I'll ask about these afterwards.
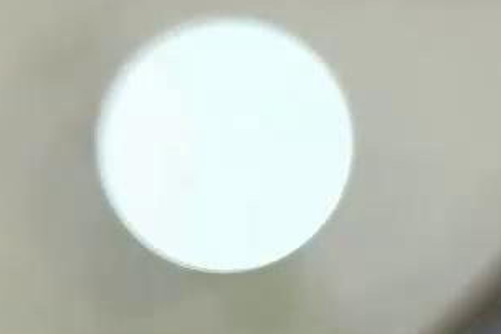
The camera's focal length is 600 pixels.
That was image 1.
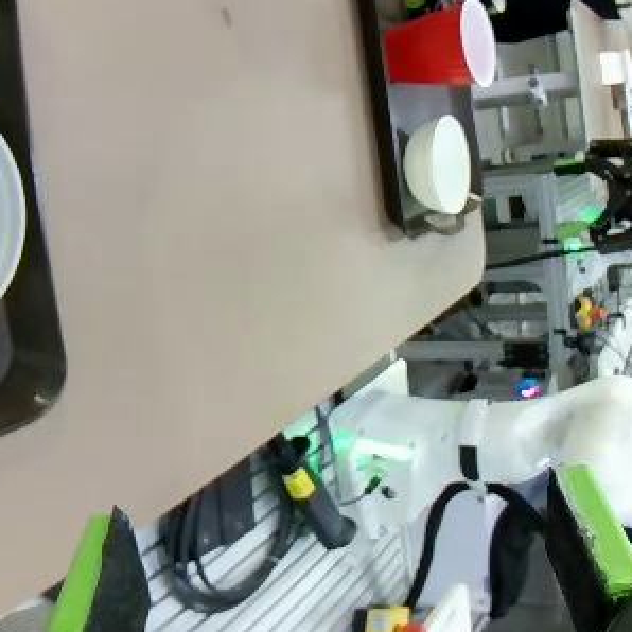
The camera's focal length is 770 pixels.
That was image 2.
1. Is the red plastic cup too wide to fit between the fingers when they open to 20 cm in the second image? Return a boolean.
false
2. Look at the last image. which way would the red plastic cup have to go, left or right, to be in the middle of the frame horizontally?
left
